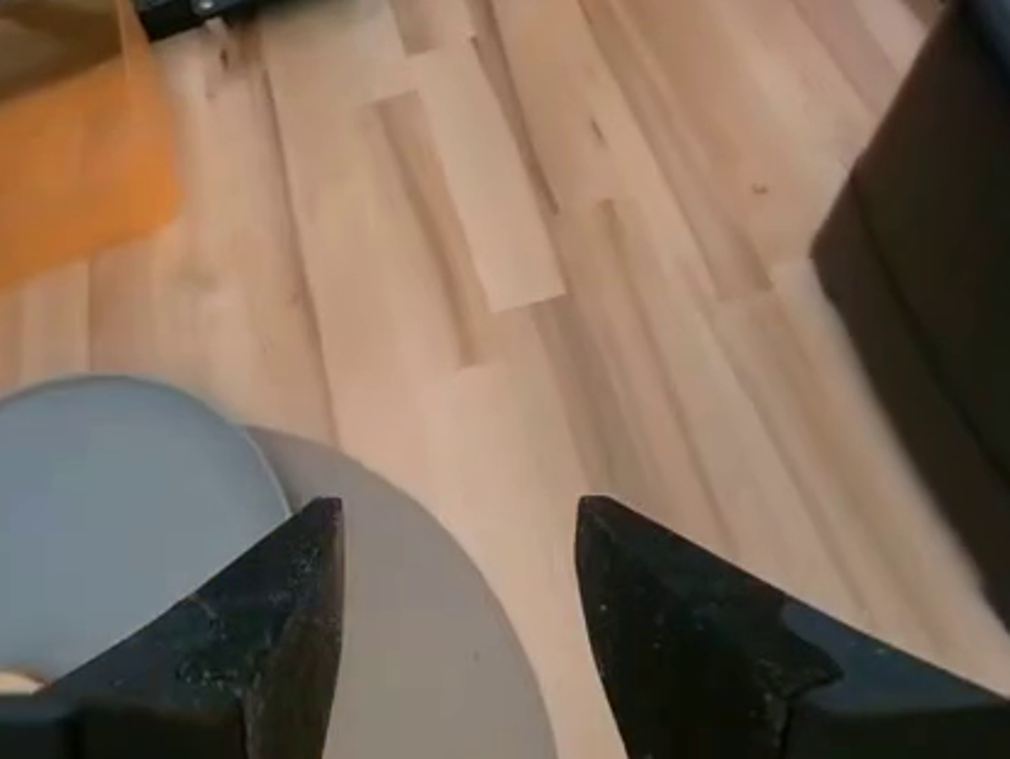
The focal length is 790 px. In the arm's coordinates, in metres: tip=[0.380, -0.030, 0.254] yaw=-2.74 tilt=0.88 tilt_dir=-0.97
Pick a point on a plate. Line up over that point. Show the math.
Plate: pixel (37, 533)
Going straight down, the gripper lands at: (558, 721)
Offset right in the image ≈ -0.265 m
Offset up in the image ≈ 0.096 m
Image right, in the arm's axes = (cos(yaw), sin(yaw)) = (cos(-2.74), sin(-2.74)) = (-0.920, -0.391)
Image up, in the arm's axes = (-sin(yaw), cos(yaw)) = (0.391, -0.920)
Move = offset right × image right + offset up × image up = -0.265 × (-0.920, -0.391) + 0.096 × (0.391, -0.920) = (0.281, 0.015) m
New position = tip + move = (0.380, -0.030) + (0.281, 0.015) = (0.661, -0.015) m
Length of the move = √(0.281² + 0.015²) = 0.281 m
Lined up to begin with (within 0.02 m)? 0.281 ≥ 0.02, so no
